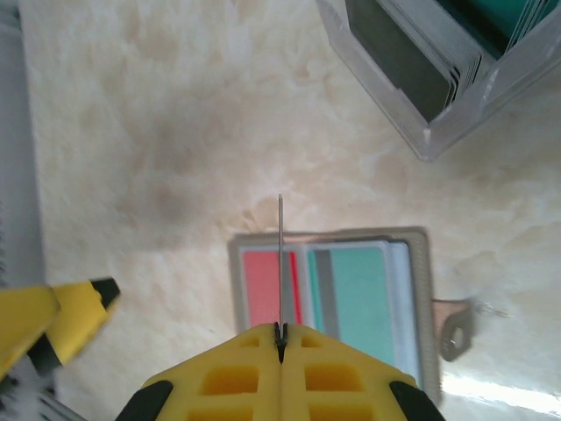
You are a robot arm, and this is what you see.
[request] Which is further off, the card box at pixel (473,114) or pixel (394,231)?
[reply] pixel (394,231)
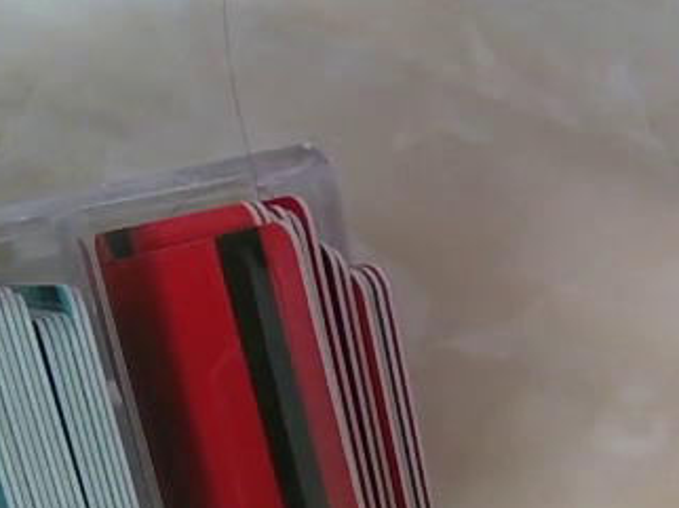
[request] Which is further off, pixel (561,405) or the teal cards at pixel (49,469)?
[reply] pixel (561,405)
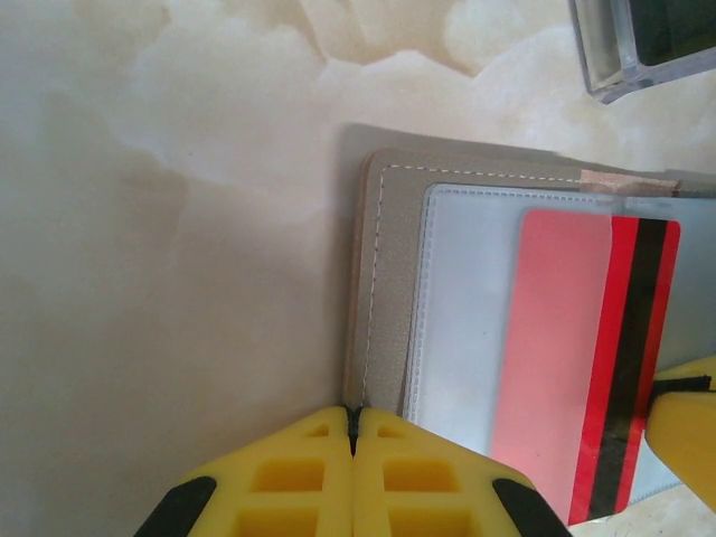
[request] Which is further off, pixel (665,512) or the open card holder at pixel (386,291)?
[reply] pixel (665,512)
